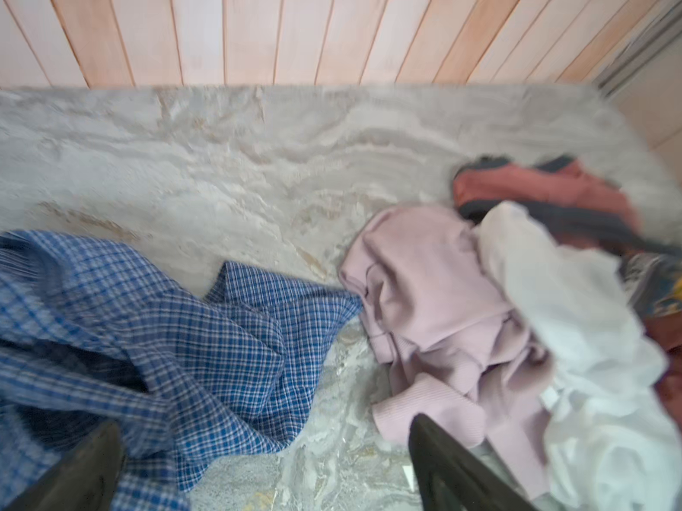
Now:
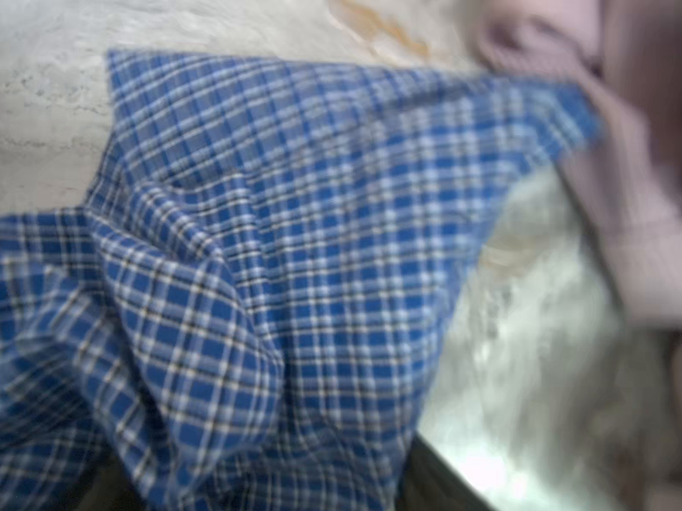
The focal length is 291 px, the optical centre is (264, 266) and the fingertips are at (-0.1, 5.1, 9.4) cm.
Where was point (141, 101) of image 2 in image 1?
[237, 278]
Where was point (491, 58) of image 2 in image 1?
[342, 281]
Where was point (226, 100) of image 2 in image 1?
[265, 284]
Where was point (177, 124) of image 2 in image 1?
[248, 287]
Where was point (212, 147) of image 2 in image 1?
[258, 296]
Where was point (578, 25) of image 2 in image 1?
[361, 279]
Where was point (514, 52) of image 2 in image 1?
[347, 281]
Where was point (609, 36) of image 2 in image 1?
[368, 283]
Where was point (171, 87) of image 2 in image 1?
[248, 277]
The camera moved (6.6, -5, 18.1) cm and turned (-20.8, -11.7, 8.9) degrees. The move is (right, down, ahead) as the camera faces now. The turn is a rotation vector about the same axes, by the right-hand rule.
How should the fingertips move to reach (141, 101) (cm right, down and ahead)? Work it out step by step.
Same point in image 1: (237, 278)
Lens distortion: small
With the camera's turn undone = (237, 278) rotated by (20.8, 11.7, -8.9) degrees = (291, 168)
Parallax in x = 291 − 141 = 150 px
Pixels from centre = 291 − 264 = 27 px
Depth = (focal length × move right − pixels from centre × move ahead) ÷ parallax = (291 × 6.6 − 27 × 18.1) ÷ 150 = (1920.6 − 488.7) ÷ 150 = 1431.9 ÷ 150 = 9.5 cm
Right of the camera ≈ -4.0 cm
Down from the camera ≈ -5.1 cm
From the fingertips = (right, down, depth) − fingertips = (-4.0, -5.1, 9.5) − (-0.1, 5.1, 9.4) = (-3.9, -10.2, 0.1) cm
Between the fingers? no
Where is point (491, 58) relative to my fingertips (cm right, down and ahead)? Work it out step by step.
Same point in image 1: (342, 281)
Lens distortion: small, but non-square pixels can throw off triangulation
Depth by eye ≈ 8.9 cm
Right of the camera ≈ 7.0 cm
Down from the camera ≈ -6.0 cm
From the fingertips = (right, down, depth) − fingertips = (7.0, -6.0, 8.9) − (-0.1, 5.1, 9.4) = (7.1, -11.1, -0.5) cm
Between the fingers? no
